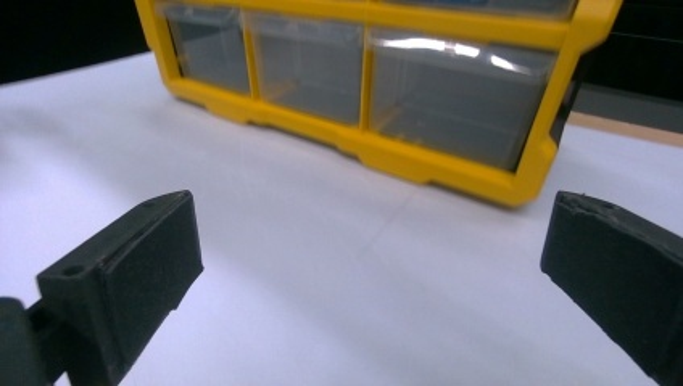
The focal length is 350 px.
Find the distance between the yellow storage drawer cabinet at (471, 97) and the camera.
0.227 m
